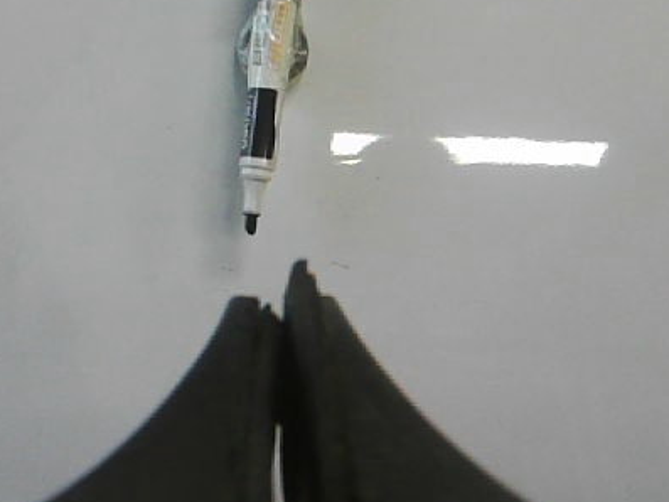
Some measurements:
Comparing the point at column 561, row 105 with the point at column 280, row 327, the nearer to the camera is the point at column 280, row 327.
The real-world distance between the point at column 194, row 137 and the point at column 561, row 105 is approximately 159 mm.
The point at column 440, row 487 appears at a camera distance of 76 mm.
In camera coordinates, the point at column 599, row 238 has a depth of 364 mm.
The point at column 194, row 137 has a depth from the camera of 350 mm.
From the point at column 629, row 199 to the point at column 599, row 238 it is 21 mm.
As the crow flies, the point at column 280, row 327 to the point at column 73, row 325 is 252 mm.
